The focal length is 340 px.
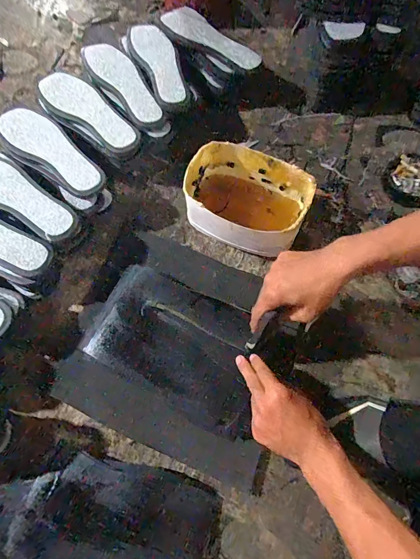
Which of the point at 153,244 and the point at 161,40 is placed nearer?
the point at 153,244

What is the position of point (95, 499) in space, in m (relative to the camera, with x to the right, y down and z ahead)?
(-0.157, 0.303, 0.471)

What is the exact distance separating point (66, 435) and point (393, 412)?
46.1 cm

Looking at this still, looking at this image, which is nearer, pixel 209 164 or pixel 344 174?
pixel 209 164

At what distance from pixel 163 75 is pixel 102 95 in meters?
0.119

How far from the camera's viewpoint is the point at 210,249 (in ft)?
2.042

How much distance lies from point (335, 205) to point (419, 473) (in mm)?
441

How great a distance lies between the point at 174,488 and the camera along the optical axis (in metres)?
0.483

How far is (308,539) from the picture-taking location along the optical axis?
45.8 cm

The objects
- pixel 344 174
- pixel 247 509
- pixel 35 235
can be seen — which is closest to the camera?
pixel 247 509

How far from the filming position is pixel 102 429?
51.3 cm

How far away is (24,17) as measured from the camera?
859 millimetres

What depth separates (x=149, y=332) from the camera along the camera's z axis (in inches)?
20.85

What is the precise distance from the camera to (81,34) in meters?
0.835

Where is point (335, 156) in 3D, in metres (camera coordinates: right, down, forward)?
(0.253, -0.248, 0.688)

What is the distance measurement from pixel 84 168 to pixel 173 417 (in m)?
0.422

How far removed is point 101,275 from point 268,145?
1.397 ft

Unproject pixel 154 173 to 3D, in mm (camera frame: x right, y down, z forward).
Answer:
(-104, -197, 638)

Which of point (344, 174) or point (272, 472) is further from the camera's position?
point (344, 174)

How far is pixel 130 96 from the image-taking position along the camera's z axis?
625mm

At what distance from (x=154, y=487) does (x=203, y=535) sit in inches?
3.55

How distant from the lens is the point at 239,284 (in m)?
0.588

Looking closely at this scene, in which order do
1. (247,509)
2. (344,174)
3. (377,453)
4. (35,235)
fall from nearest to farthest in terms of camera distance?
(377,453) < (247,509) < (35,235) < (344,174)
